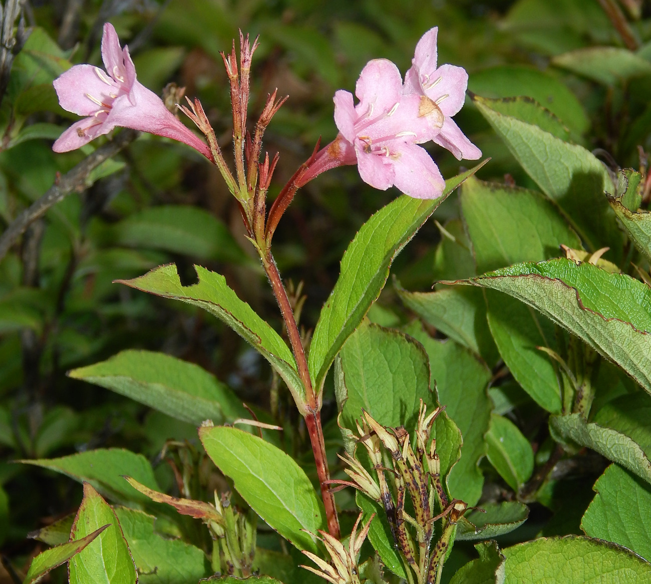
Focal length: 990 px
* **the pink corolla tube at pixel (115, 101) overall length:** 32 mm.
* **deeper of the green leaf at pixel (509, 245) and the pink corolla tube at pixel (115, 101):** The green leaf.
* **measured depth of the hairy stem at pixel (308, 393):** 171 mm.
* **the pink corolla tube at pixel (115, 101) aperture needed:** 20 mm.
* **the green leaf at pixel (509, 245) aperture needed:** 21 mm.
